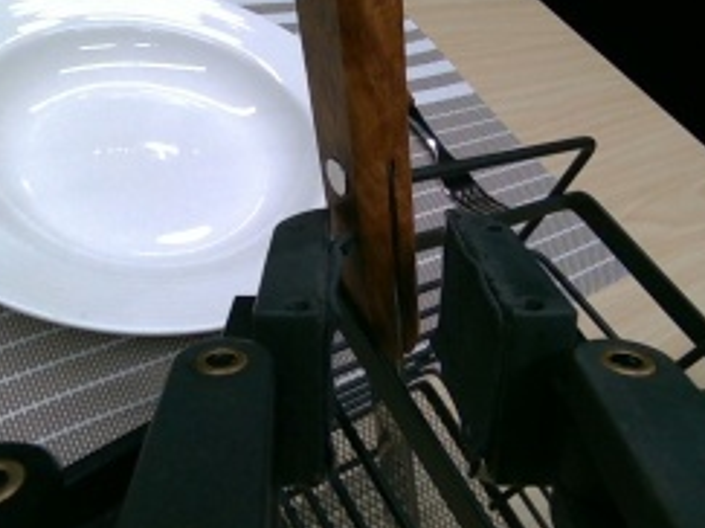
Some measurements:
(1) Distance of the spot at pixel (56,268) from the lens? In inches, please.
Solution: Along the camera's viewing axis, the spot at pixel (56,268) is 8.4 in out.
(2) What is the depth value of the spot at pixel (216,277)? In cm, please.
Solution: Along the camera's viewing axis, the spot at pixel (216,277) is 23.6 cm out.
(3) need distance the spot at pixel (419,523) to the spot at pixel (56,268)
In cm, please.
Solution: Measured point to point, the spot at pixel (419,523) and the spot at pixel (56,268) are 15.3 cm apart.
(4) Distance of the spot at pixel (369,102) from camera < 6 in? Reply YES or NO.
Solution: YES
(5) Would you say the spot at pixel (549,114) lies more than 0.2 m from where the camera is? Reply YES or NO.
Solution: YES
